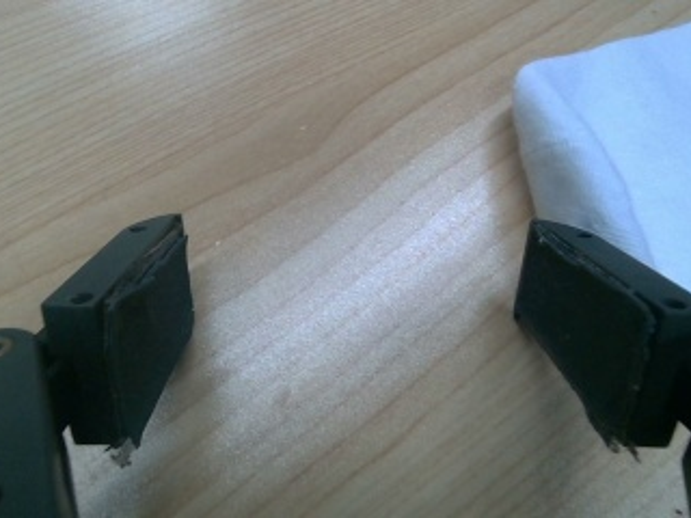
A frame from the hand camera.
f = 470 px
<question>Does point (x=411, y=441) appear deeper in the image than point (x=612, y=115)?
1) No
2) Yes</question>
<answer>1</answer>
<question>Does point (x=128, y=363) appear deeper in the image than point (x=271, y=139)?
1) Yes
2) No</question>
<answer>2</answer>
<question>Does point (x=381, y=372) appear deeper in the image than point (x=504, y=167)?
1) No
2) Yes</question>
<answer>1</answer>
<question>How far is point (x=411, y=441) away from point (x=271, y=139)?
1) 142 millimeters
2) 47 millimeters
3) 81 millimeters
4) 249 millimeters</question>
<answer>3</answer>
<question>Checking: how far is point (x=217, y=307) from my camera right now?
1) 48 millimeters
2) 104 millimeters</question>
<answer>2</answer>
<question>How much is the distance from point (x=612, y=115) to point (x=217, y=307)?
1) 24 millimeters
2) 113 millimeters
3) 52 millimeters</question>
<answer>2</answer>
